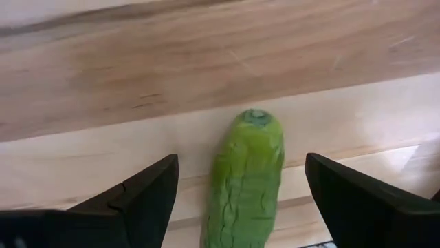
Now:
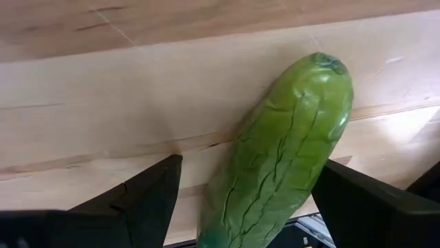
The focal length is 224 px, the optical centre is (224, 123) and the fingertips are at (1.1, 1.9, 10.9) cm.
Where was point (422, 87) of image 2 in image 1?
[393, 132]
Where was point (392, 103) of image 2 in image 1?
[372, 145]
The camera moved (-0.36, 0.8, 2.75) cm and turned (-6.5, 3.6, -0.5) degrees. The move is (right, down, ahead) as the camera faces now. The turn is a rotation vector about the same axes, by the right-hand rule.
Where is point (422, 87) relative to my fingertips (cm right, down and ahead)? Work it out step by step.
Same point in image 1: (393, 132)
Lens distortion: small
With the camera's turn undone = (393, 132) rotated by (6.5, -3.6, 0.5) degrees = (372, 108)
Shift in x = 372 − 422 = -50 px
Pixels from centre = 372 − 224 = 148 px
Depth = (focal length × move right − pixels from centre × move ahead) ÷ shift = (224 × (-0.36) − 148 × 2.75) ÷ (-50) = (-80.64 − 407) ÷ (-50) = -487.64 ÷ (-50) = 9.8 cm
Right of the camera ≈ 8.8 cm
Down from the camera ≈ -1.6 cm
From the fingertips = (right, down, depth) − fingertips = (8.8, -1.6, 9.8) − (1.1, 1.9, 10.9) = (7.7, -3.5, -1.1) cm
If I closed now, would that point be between the fingertips? no
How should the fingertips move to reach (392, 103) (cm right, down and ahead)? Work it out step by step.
Same point in image 1: (372, 145)
Lens distortion: small
With the camera's turn undone = (372, 145) rotated by (6.5, -3.6, 0.5) degrees = (352, 120)
Shift in x = 352 − 392 = -40 px
Pixels from centre = 352 − 224 = 128 px
Depth = (focal length × move right − pixels from centre × move ahead) ÷ shift = (224 × (-0.36) − 128 × 2.75) ÷ (-40) = (-80.64 − 352) ÷ (-40) = -432.64 ÷ (-40) = 10.8 cm
Right of the camera = (x − centre x) × depth ÷ focal length = (392 − 224) × 10.8 ÷ 224 = 8.1 cm
Down from the camera = (y − centre y) × depth ÷ focal length = (103 − 123) × 10.8 ÷ 224 = -1.0 cm
From the fingertips = (right, down, depth) − fingertips = (8.1, -1.0, 10.8) − (1.1, 1.9, 10.9) = (7.0, -2.9, -0.1) cm
If I closed now, would that point be between the fingertips? no
